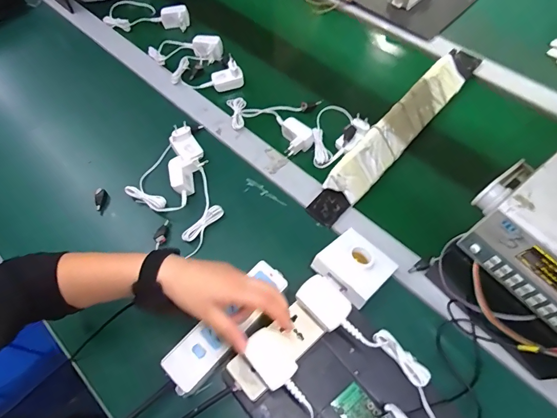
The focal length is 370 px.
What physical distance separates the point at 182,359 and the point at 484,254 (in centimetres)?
37.7

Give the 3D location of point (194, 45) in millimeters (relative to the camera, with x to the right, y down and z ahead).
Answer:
(-175, -337, 757)

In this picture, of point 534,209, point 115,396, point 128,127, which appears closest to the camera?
point 534,209

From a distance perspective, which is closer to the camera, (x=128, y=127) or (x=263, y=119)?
(x=263, y=119)

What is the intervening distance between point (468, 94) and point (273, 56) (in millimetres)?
546

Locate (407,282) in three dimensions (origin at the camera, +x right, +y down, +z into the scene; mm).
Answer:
(186, 106, 554)

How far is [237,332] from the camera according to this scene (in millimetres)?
395

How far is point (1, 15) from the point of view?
0.802 metres

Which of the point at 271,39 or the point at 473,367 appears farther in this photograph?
the point at 271,39

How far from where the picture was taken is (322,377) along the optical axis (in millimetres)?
470

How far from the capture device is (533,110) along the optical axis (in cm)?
72.3

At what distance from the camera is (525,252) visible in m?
0.385

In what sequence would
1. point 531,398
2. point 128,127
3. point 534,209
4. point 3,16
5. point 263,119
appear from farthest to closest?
point 128,127
point 3,16
point 263,119
point 531,398
point 534,209

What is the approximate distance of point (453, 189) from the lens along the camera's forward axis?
60.9cm

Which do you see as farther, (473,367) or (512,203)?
(473,367)

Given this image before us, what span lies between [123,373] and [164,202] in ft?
0.890

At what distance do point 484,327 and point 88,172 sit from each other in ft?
3.343

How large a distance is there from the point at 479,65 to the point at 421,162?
27.2 cm

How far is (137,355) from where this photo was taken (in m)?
0.568

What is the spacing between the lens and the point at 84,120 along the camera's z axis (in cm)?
98.4

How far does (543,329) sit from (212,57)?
2.320 feet

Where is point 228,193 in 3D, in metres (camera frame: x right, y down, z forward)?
(-0.084, -0.025, 0.613)

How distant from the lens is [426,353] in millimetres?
499
